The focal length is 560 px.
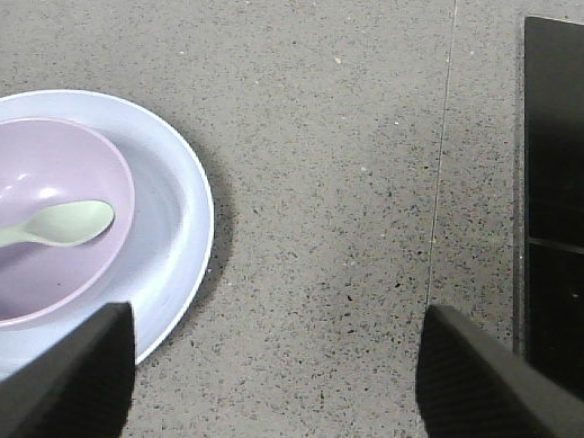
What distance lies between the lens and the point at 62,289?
13.26 inches

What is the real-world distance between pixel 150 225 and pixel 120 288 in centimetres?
4.6

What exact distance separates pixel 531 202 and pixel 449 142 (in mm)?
72

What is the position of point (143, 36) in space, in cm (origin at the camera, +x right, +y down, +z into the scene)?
(-12.7, -15.7, 47.3)

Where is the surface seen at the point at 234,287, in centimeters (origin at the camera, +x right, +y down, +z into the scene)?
(-3.5, 4.3, 34.6)

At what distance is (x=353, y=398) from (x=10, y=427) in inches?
10.31

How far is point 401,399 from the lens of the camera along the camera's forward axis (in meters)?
0.31

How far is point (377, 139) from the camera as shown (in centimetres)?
41.5

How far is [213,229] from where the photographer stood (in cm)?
33.7

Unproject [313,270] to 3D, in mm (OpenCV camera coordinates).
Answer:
(14, 33, 354)

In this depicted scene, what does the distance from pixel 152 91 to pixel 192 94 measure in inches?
1.27

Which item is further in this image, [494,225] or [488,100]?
[488,100]

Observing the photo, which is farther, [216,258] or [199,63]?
[199,63]

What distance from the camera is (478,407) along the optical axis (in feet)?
0.30

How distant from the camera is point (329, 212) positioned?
37.8 cm

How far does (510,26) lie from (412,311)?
29.4 centimetres

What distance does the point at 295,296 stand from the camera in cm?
34.4

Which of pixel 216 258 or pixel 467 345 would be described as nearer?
pixel 467 345

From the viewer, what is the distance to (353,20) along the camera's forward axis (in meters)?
0.49

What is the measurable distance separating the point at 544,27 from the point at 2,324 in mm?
470

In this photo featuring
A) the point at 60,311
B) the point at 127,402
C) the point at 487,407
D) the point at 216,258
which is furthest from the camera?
the point at 216,258

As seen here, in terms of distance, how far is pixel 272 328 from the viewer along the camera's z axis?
33.3cm

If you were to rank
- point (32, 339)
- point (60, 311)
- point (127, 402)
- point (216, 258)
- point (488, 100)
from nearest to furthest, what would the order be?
1. point (127, 402)
2. point (60, 311)
3. point (32, 339)
4. point (216, 258)
5. point (488, 100)
